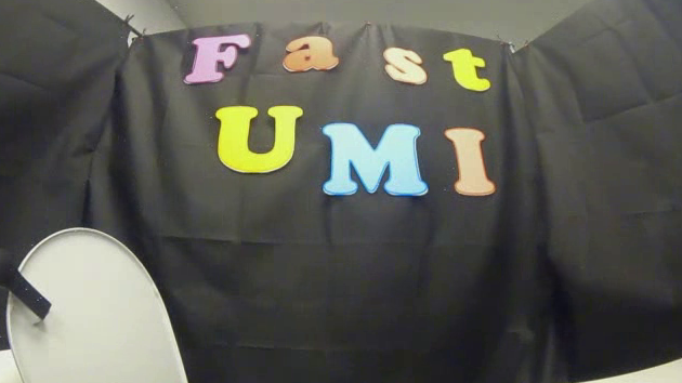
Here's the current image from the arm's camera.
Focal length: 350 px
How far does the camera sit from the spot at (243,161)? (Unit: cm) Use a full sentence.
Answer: From where the picture was taken, the spot at (243,161) is about 118.7 cm away.
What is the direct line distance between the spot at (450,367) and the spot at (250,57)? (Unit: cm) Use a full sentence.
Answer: The distance of the spot at (450,367) from the spot at (250,57) is about 153.7 cm.
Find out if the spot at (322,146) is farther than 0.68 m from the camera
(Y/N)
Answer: Y
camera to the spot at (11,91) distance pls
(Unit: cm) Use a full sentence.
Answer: The distance from the camera to the spot at (11,91) is 73.9 cm.
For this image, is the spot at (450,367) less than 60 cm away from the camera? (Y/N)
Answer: N
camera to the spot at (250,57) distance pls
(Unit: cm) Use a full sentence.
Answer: Along the camera's viewing axis, the spot at (250,57) is 132.4 cm out.
